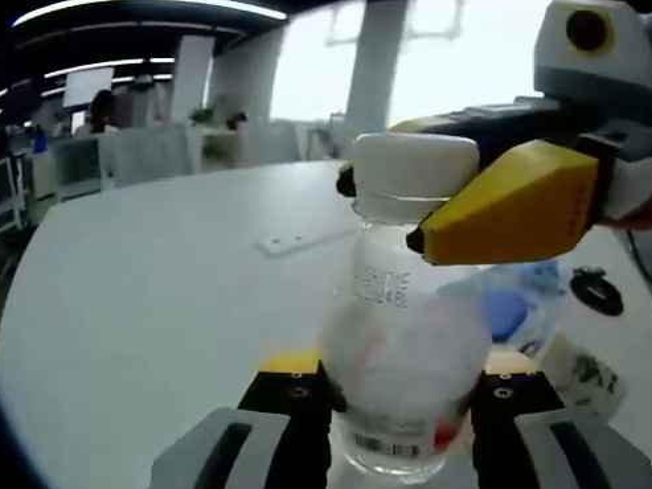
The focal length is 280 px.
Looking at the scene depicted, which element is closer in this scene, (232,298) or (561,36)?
(561,36)

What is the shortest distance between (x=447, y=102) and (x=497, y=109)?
271.1cm

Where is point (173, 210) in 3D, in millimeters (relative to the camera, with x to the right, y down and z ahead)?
(-314, -62, 508)

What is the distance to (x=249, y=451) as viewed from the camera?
5.4 cm

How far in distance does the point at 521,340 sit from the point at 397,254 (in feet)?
0.79

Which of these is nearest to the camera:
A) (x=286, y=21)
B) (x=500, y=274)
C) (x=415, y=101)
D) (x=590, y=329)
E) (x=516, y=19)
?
(x=590, y=329)

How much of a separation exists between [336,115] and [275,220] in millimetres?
1725

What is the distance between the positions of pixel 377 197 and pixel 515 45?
2.80m

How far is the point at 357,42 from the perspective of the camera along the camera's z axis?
2.76 meters

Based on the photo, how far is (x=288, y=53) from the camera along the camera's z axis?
3623 mm

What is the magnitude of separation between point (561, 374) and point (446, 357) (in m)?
0.14

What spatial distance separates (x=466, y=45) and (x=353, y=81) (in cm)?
140.7

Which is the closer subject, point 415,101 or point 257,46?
point 415,101

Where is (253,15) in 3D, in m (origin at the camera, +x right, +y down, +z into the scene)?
(-1.545, -3.808, 3.525)

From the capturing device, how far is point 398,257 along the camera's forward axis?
0.07 meters

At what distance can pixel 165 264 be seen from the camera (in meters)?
0.33

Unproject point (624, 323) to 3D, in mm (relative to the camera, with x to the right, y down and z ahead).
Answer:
(407, 125, 211)

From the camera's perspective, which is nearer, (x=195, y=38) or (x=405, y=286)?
(x=405, y=286)

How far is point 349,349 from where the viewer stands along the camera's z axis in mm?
81

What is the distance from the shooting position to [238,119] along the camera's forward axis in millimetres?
3072

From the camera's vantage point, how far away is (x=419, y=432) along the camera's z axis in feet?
0.24

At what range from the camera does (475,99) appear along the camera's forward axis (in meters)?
2.04

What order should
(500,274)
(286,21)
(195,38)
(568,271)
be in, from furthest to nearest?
(195,38) → (286,21) → (568,271) → (500,274)
